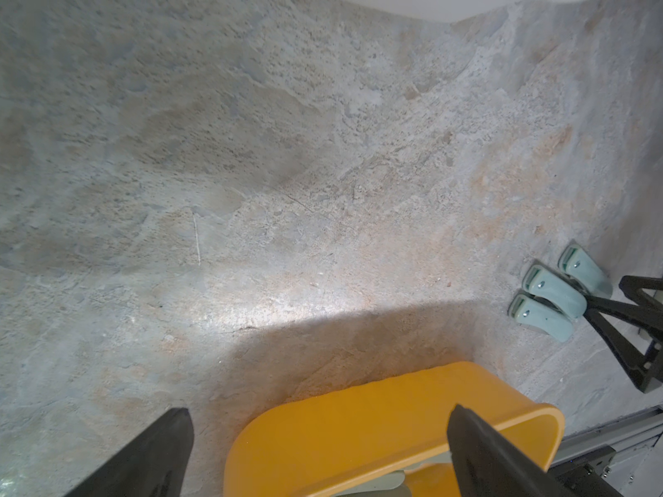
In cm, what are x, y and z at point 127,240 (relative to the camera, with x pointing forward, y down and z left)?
(11.9, -0.3, 9.0)

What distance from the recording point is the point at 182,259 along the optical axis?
0.427ft

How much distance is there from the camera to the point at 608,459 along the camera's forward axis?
1.442ft

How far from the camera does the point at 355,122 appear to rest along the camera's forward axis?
143 mm

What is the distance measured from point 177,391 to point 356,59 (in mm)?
185

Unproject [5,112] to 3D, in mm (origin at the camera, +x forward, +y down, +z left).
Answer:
(94, -44, 113)

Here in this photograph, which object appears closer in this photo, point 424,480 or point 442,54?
point 442,54

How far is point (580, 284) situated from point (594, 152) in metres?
0.107

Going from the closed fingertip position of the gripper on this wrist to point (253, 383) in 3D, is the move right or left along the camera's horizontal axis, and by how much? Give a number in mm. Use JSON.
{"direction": "left", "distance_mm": 45}

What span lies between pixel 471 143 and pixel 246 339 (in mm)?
172

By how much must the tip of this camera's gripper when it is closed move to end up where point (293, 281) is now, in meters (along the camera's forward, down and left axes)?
(0.063, -0.037, 0.019)

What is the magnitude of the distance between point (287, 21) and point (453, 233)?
0.147 meters

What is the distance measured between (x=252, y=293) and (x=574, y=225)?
0.265m

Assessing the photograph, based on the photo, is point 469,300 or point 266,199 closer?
point 266,199

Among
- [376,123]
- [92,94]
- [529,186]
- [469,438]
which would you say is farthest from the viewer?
[529,186]

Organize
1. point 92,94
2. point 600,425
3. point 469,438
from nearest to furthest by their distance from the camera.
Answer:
1. point 469,438
2. point 92,94
3. point 600,425

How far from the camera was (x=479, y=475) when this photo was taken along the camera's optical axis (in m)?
0.074

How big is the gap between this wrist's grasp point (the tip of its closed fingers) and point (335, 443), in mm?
68

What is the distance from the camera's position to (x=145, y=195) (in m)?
0.117

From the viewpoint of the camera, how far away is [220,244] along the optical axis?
5.31 inches

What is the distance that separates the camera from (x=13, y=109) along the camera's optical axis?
94 mm

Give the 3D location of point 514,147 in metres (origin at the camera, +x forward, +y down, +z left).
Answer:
(0.188, -0.061, -0.119)

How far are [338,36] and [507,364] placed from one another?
0.292m

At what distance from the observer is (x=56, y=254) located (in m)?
0.110

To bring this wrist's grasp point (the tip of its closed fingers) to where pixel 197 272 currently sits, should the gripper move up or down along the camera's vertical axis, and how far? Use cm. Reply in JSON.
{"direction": "up", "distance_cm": 4.3}

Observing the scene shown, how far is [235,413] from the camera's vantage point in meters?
0.167

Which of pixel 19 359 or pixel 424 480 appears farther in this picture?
pixel 424 480
